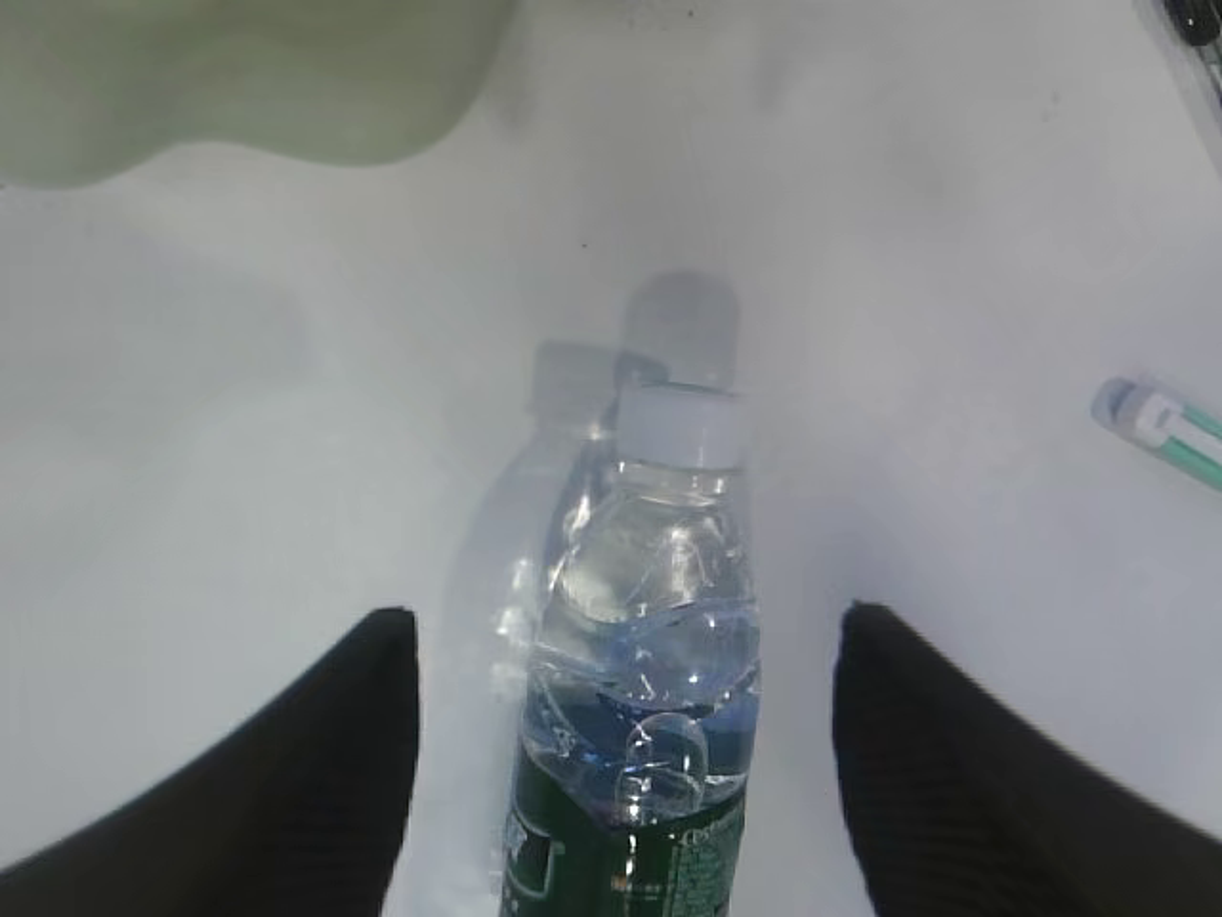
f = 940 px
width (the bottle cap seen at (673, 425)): 20 millimetres.
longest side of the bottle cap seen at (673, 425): 31 millimetres.
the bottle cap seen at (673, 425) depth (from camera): 220 millimetres.
